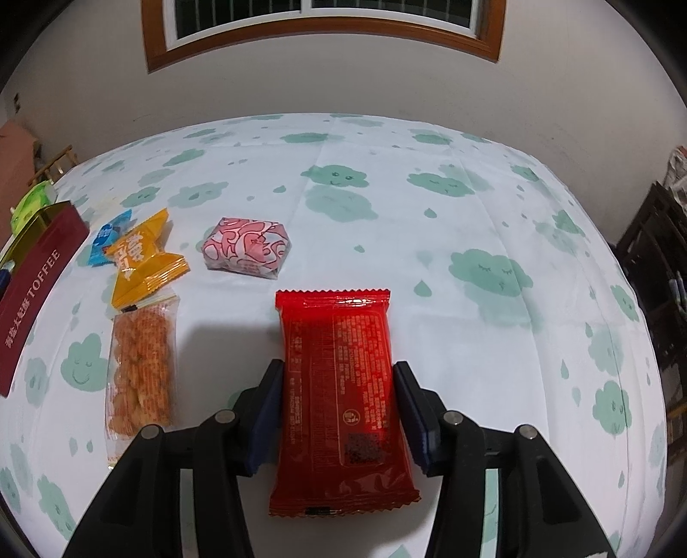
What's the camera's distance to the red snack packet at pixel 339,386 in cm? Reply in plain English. In camera coordinates, the red snack packet at pixel 339,386 has a depth of 11 cm.
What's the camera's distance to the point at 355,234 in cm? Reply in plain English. In camera coordinates, the point at 355,234 has a depth of 19 cm.
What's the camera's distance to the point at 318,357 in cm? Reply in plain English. In camera coordinates, the point at 318,357 has a depth of 12 cm.
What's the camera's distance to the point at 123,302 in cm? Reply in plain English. In camera coordinates, the point at 123,302 has a depth of 14 cm.
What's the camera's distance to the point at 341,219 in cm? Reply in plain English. In camera coordinates, the point at 341,219 has a depth of 20 cm.
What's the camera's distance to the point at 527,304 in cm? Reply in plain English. In camera coordinates, the point at 527,304 has a depth of 15 cm.
